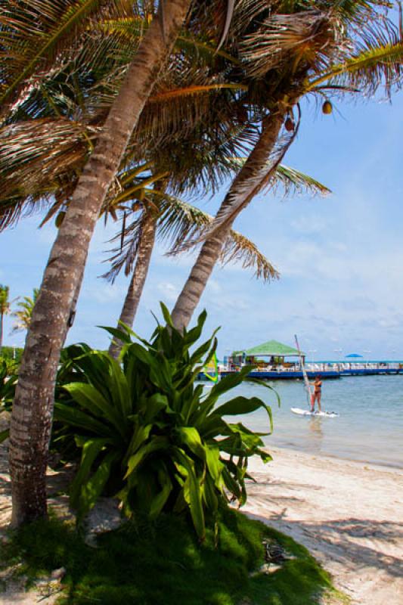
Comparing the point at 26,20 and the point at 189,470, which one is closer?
the point at 189,470

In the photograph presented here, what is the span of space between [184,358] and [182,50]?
4.50m

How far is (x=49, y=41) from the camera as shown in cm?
484

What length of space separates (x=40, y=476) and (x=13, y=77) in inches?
187

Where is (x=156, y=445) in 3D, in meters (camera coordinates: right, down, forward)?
(-0.30, 0.97, 3.00)

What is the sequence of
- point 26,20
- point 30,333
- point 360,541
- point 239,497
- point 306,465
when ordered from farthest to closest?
1. point 306,465
2. point 26,20
3. point 360,541
4. point 239,497
5. point 30,333

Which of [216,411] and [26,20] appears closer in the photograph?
[216,411]

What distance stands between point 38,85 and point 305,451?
9763 mm

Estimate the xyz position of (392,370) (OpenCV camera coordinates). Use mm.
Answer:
(27004, 9698, 62750)

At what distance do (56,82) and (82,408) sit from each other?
6479 millimetres

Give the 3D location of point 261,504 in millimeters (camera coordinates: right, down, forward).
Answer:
(649, 2172, 4754)

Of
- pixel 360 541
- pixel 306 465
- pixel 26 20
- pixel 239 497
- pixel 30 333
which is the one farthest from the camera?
pixel 306 465

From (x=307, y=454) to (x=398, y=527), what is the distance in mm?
5938

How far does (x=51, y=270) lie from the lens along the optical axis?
2.85m

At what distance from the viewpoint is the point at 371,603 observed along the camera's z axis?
2.96 m

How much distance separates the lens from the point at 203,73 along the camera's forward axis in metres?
5.92

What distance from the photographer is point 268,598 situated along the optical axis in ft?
8.96

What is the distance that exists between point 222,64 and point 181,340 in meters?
4.76

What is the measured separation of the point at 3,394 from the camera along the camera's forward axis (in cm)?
545

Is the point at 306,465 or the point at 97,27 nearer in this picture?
the point at 97,27

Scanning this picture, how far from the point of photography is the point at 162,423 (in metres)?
3.12

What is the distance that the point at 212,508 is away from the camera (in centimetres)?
302

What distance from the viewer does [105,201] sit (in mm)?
7312
